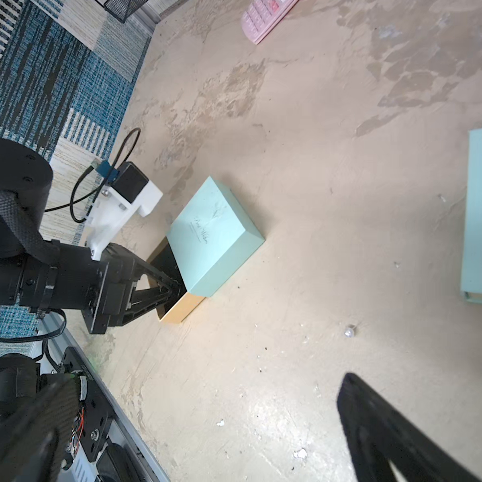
To be level with the box @ [213, 235], the gripper must still advance 20.6 cm.
Compared with the fingertips, the box @ [213, 235] sits off to the side by 0.8 cm to the right.
